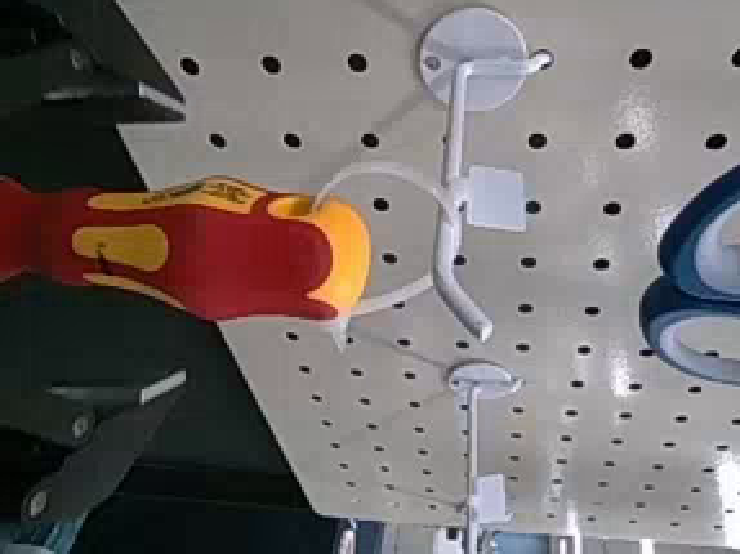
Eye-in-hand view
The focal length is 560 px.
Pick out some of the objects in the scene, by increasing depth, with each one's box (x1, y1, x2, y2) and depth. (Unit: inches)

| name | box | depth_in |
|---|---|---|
| white metal hook | [433, 52, 554, 343] | 4.1 |
| white metal hook | [449, 361, 523, 554] | 11.3 |

